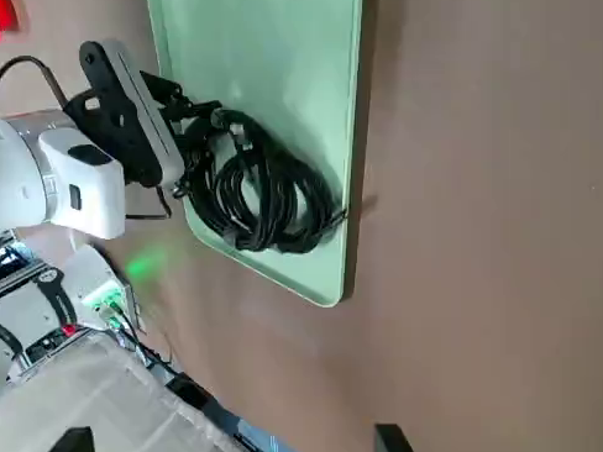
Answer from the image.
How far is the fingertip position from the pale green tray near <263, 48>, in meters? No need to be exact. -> 0.39 m
